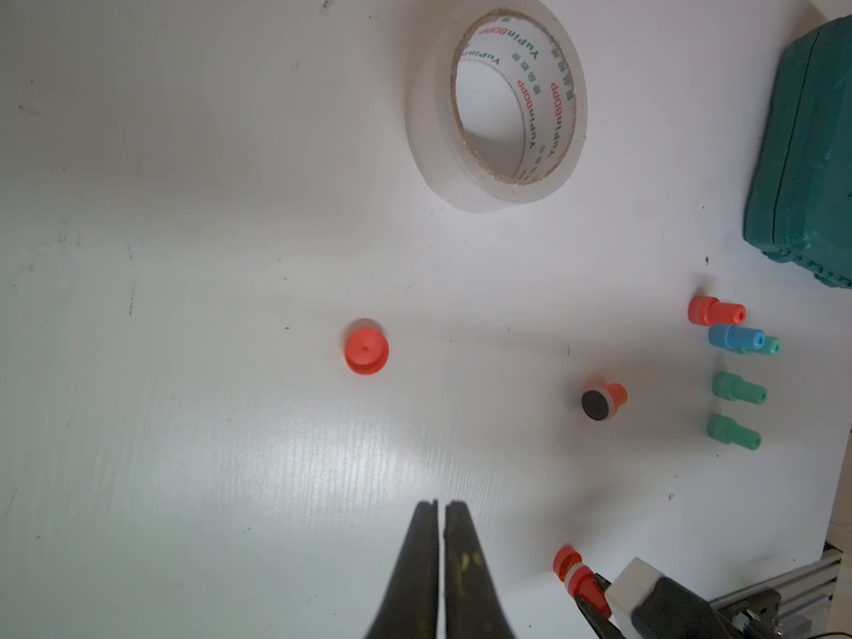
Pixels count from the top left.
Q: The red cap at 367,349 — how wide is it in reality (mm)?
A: 26 mm
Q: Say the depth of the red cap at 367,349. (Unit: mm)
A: 217 mm
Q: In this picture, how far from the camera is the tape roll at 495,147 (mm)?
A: 237 mm
